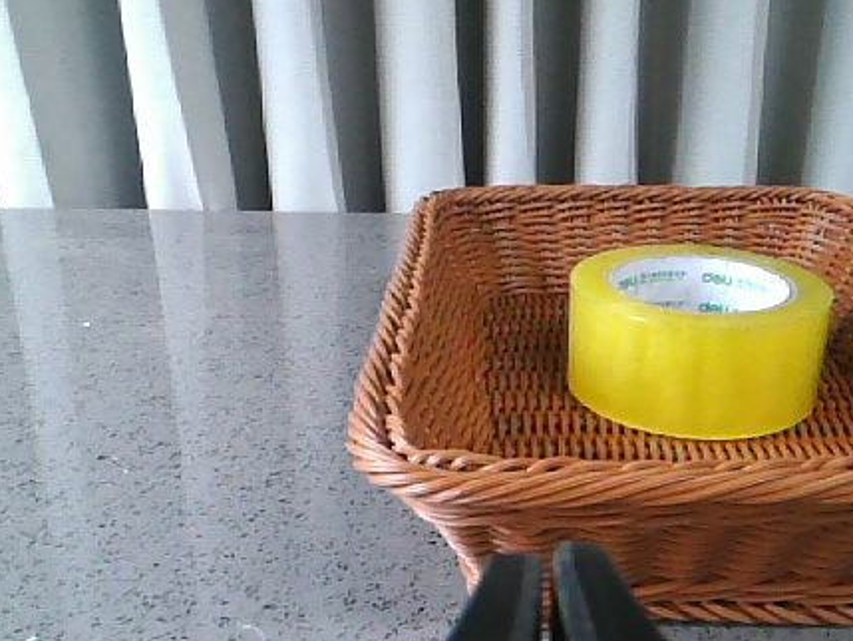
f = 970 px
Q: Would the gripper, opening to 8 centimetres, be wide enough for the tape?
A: no
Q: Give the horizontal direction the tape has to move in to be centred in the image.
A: left
